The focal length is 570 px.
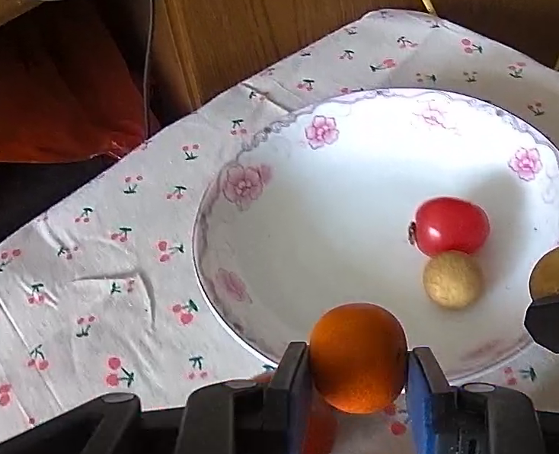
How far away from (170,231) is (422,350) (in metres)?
0.194

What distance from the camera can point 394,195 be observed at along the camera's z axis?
293 millimetres

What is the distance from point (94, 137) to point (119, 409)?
0.358 meters

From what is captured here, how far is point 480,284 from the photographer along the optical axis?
229 mm

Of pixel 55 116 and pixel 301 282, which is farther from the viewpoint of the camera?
pixel 55 116

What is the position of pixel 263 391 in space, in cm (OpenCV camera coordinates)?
(-0.4, 3.5, 11.7)

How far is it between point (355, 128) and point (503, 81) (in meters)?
0.118

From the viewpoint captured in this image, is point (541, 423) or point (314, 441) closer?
point (541, 423)

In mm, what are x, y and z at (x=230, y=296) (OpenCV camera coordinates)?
(-21, 30, 243)

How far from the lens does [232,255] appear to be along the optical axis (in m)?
0.268

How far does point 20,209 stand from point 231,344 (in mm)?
233

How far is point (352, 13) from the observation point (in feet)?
1.366

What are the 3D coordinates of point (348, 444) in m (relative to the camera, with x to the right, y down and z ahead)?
(0.026, 0.088, 0.216)

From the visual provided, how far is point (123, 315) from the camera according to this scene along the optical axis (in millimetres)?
278

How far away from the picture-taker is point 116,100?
1.551 feet

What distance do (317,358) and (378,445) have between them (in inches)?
3.47

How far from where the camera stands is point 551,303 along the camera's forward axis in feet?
0.467

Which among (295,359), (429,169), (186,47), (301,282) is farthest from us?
(186,47)

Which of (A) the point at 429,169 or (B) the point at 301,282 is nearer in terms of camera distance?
(B) the point at 301,282

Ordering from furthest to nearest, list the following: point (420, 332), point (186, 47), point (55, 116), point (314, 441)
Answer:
1. point (55, 116)
2. point (186, 47)
3. point (420, 332)
4. point (314, 441)

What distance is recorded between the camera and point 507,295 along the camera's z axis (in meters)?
0.234

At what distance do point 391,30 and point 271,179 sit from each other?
17.6cm

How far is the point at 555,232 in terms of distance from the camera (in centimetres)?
24.0
